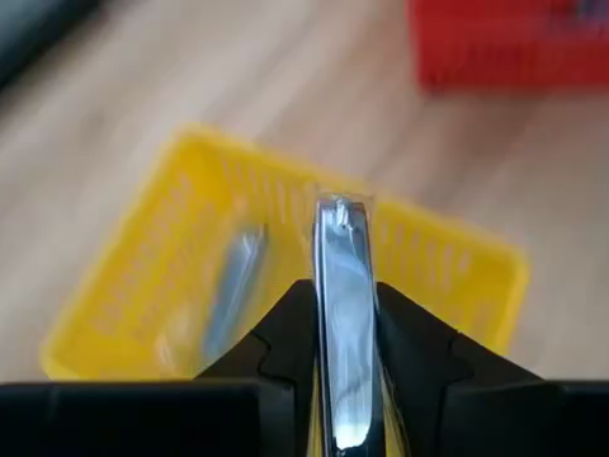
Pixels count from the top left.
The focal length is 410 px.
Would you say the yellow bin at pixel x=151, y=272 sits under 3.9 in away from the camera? no
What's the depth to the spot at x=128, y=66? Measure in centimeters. About 26.3 cm.
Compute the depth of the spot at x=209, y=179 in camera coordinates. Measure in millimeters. Estimated at 196 mm.
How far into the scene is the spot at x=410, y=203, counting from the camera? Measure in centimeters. The camera is 21.9 cm from the spot at x=410, y=203.
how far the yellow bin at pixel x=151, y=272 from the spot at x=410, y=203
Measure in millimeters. Around 134 mm, point to point.
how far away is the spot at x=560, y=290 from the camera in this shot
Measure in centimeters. I'd estimate 19.9 cm.
